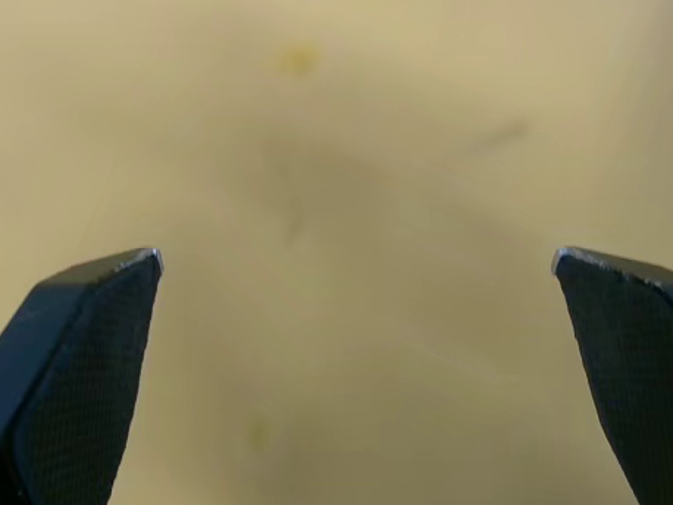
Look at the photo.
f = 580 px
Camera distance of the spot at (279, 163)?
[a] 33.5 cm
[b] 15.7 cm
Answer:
[b]
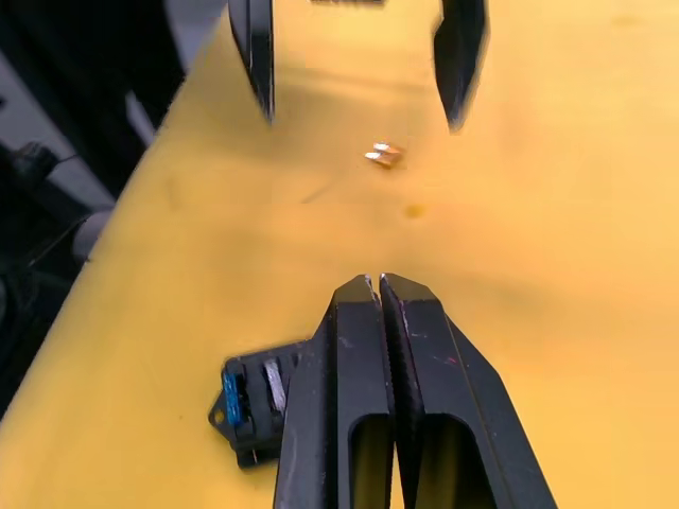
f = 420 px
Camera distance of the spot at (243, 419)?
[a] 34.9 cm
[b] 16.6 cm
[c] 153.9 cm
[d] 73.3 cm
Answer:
[b]
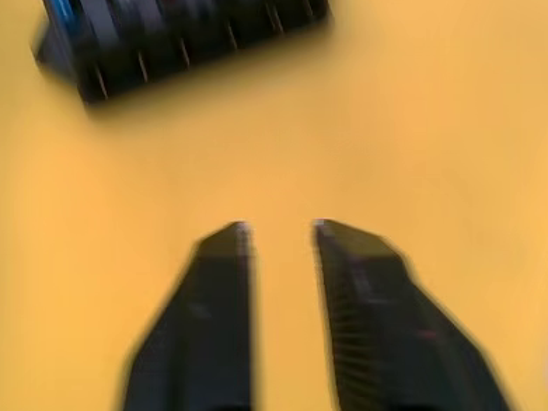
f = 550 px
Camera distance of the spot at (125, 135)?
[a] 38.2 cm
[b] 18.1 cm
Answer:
[b]
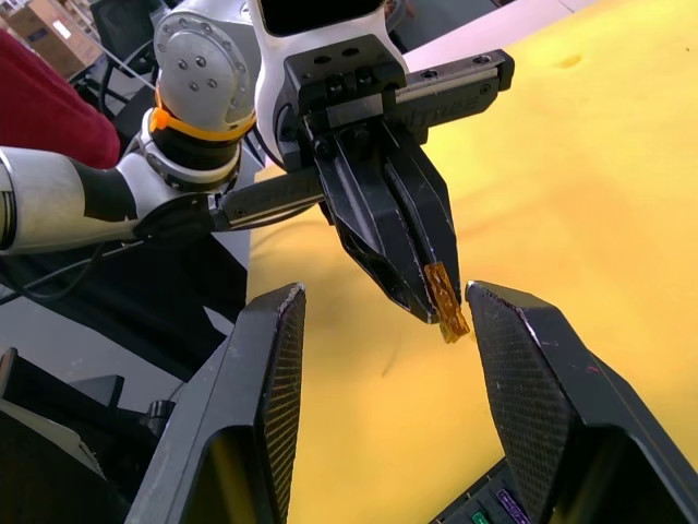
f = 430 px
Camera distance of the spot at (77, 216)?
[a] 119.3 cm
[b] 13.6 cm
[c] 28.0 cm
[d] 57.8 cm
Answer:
[c]
